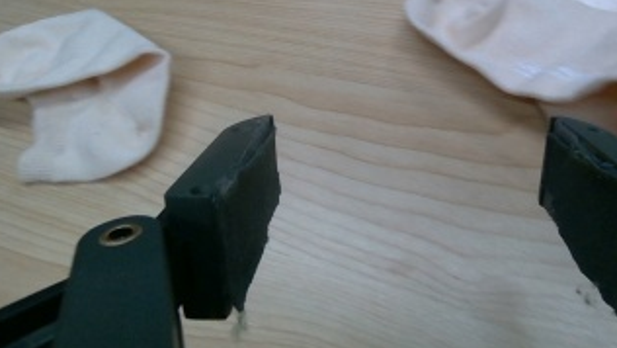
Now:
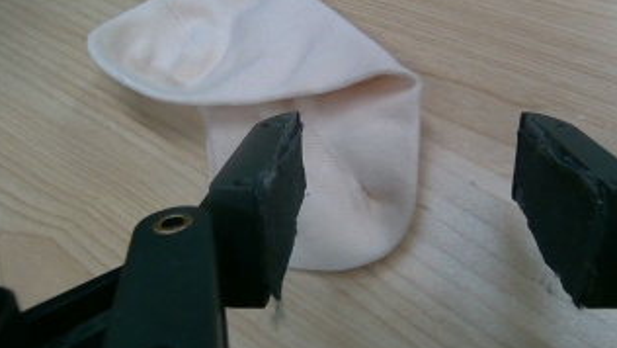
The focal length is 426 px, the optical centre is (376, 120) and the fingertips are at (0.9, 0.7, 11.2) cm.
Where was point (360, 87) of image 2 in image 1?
[134, 64]
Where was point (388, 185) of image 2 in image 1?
[147, 120]
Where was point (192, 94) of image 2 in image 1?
[21, 89]
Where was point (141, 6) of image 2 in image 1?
out of view
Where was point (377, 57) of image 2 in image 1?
[144, 45]
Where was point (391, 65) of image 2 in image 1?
[150, 47]
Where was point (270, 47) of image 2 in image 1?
[79, 52]
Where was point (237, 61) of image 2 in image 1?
[56, 64]
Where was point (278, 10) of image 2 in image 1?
[90, 31]
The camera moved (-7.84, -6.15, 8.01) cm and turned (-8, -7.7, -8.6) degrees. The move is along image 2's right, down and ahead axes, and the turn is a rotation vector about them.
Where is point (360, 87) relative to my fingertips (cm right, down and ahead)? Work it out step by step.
Match in image 1: (134, 64)
Lens distortion: small
With the camera's turn undone = (134, 64) rotated by (8, 7.7, 8.6) degrees = (213, -23)
Disparity in x = 213 − 360 = -147 px
Pixels from centre = 213 − 376 = -163 px
Depth = (focal length × move right − pixels from centre × move ahead) / disparity = (426 × (-7.84) − (-163) × 8.01) / (-147) = (-3339.84 − (-1305.63)) / (-147) = -2034.21 / (-147) = 13.8 cm
Right of the camera = (x − centre x) × depth / focal length = (360 − 376) × 13.8 / 426 = -0.5 cm
Down from the camera = (y − centre y) × depth / focal length = (87 − 120) × 13.8 / 426 = -1.1 cm
Offset = (right, down, depth) − fingertips = (-0.5, -1.1, 13.8) − (0.9, 0.7, 11.2) = (-1.4, -1.8, 2.6) cm
Would the fingertips close on that exact spot? no
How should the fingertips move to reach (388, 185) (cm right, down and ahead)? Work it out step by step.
Match in image 1: (147, 120)
Lens distortion: small
With the camera's turn undone = (147, 120) rotated by (8, 7.7, 8.6) degrees = (220, 33)
Disparity in x = 220 − 388 = -168 px
Pixels from centre = 220 − 376 = -156 px
Depth = (focal length × move right − pixels from centre × move ahead) / disparity = (426 × (-7.84) − (-156) × 8.01) / (-168) = (-3339.84 − (-1249.56)) / (-168) = -2090.28 / (-168) = 12.4 cm
Right of the camera = (x − centre x) × depth / focal length = (388 − 376) × 12.4 / 426 = 0.3 cm
Down from the camera = (y − centre y) × depth / focal length = (185 − 120) × 12.4 / 426 = 1.9 cm
Offset = (right, down, depth) − fingertips = (0.3, 1.9, 12.4) − (0.9, 0.7, 11.2) = (-0.6, 1.2, 1.2) cm
Would the fingertips close on that exact spot? maybe
